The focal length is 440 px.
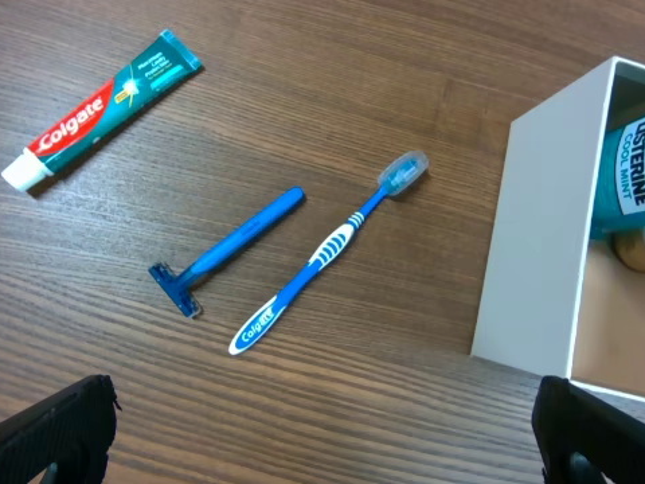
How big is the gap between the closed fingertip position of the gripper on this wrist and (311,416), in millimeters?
215

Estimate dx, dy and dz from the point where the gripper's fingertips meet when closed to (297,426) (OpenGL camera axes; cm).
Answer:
(-1.7, -9.0, -19.6)

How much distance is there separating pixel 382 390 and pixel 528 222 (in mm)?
150

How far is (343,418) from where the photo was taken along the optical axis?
0.973ft

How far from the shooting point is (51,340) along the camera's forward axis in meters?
0.274

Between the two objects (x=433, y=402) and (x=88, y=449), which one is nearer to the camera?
(x=88, y=449)

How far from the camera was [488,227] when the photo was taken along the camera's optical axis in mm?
329

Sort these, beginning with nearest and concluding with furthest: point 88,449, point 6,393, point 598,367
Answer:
point 88,449, point 6,393, point 598,367

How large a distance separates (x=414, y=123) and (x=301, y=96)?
8.7 cm

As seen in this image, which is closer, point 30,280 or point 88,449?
point 88,449

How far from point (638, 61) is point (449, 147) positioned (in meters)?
0.197

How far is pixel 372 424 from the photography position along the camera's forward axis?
299 millimetres

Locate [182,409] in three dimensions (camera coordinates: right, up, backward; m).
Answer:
(-0.091, -0.108, -0.281)

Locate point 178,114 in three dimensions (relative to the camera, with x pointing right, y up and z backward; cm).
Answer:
(-10.0, 8.8, -30.3)

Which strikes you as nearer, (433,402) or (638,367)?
(433,402)

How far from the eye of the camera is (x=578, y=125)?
0.834 feet

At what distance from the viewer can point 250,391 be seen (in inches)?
11.38

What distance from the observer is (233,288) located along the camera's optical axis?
29.5 cm

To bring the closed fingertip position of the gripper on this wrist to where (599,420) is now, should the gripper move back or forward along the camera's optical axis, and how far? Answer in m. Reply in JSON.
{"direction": "back", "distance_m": 0.023}

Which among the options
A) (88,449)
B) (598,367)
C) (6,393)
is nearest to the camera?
(88,449)

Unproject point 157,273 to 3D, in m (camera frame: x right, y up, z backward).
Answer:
(-0.105, -0.020, -0.279)

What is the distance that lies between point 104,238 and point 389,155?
8.09 inches

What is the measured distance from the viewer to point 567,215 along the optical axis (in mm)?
242

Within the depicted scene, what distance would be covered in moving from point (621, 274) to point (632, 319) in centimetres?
3.5

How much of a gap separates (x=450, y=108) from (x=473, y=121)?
2.1cm

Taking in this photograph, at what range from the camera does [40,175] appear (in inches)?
10.66

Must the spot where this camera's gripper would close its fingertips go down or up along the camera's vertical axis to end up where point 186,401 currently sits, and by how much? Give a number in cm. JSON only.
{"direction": "down", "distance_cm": 6.9}
